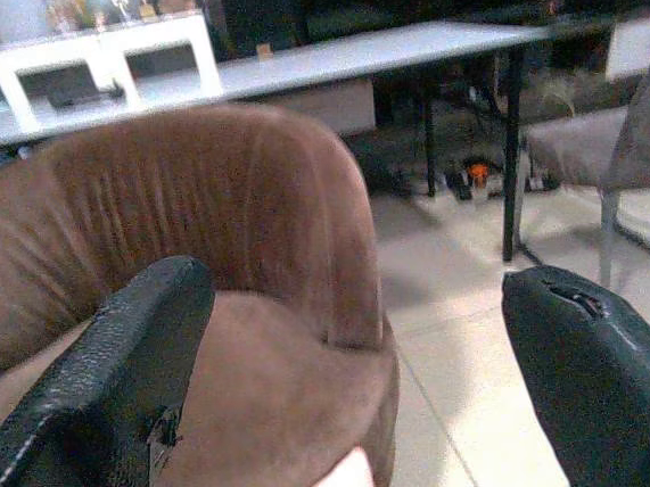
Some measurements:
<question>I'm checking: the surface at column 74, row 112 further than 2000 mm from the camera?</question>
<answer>no</answer>
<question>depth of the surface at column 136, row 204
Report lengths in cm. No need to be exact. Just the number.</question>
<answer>91</answer>
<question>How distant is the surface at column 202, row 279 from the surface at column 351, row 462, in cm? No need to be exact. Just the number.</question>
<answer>57</answer>
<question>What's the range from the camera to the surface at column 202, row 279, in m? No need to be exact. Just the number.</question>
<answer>0.10</answer>
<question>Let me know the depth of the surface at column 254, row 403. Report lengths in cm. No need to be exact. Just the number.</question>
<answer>66</answer>
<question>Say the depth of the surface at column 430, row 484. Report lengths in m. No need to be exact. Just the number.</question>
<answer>0.89</answer>
